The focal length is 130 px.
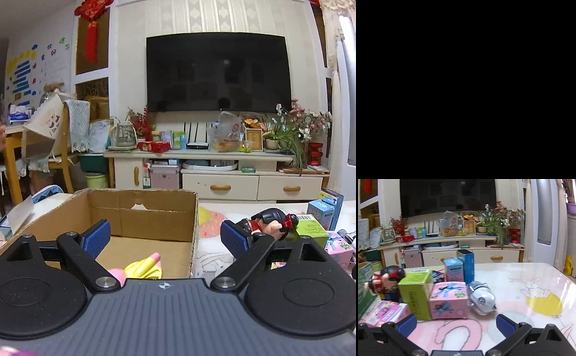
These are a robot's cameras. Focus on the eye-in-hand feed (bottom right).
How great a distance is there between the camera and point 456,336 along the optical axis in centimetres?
18.7

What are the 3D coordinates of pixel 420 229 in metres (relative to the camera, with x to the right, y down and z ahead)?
(-0.528, -0.458, 1.390)

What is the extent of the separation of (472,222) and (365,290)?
1.29 m

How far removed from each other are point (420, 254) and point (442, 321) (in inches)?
46.46

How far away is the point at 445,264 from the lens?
28.1 cm

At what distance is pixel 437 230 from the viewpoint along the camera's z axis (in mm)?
1515

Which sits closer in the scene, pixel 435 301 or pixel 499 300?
pixel 435 301

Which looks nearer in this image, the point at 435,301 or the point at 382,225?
the point at 435,301

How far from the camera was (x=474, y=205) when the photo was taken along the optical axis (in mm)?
1375

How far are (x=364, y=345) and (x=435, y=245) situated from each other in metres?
1.38

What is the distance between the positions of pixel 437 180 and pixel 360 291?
1496 mm

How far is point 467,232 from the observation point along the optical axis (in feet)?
4.41

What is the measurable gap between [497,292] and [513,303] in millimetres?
58

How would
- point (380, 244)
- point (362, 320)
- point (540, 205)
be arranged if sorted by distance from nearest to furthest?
point (362, 320)
point (540, 205)
point (380, 244)

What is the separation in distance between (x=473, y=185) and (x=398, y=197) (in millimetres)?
935

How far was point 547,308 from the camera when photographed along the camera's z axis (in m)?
0.24

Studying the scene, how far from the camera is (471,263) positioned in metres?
0.29

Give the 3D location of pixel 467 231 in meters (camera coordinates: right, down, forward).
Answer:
(0.003, -0.388, 1.347)

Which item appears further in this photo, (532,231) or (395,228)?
(395,228)

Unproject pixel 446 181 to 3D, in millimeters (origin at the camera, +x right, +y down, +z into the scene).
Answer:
(-218, -1025, 1255)

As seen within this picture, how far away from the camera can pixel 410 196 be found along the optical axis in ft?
4.24

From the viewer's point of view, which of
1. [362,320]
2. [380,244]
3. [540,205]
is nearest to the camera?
[362,320]

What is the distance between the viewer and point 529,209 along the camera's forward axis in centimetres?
115.5
